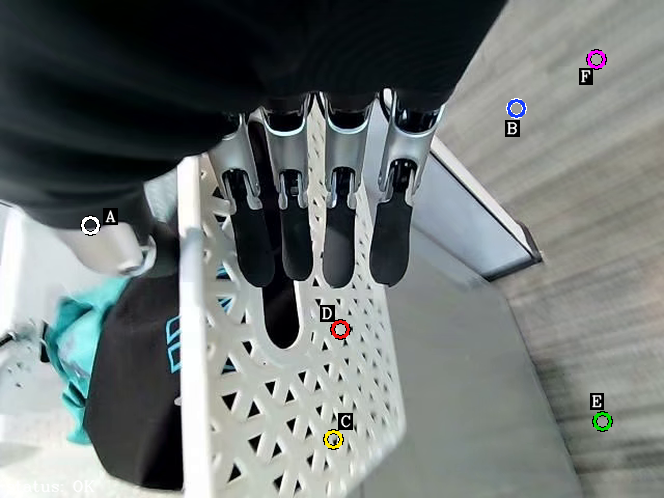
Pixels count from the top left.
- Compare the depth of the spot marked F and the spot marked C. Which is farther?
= spot marked F
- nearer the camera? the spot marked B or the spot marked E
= spot marked E
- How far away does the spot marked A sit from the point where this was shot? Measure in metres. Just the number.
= 0.072
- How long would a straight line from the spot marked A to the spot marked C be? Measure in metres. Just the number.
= 0.131
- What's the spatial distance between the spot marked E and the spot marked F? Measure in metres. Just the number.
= 1.012
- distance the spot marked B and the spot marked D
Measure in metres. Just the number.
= 1.272
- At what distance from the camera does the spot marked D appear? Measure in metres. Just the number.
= 0.189
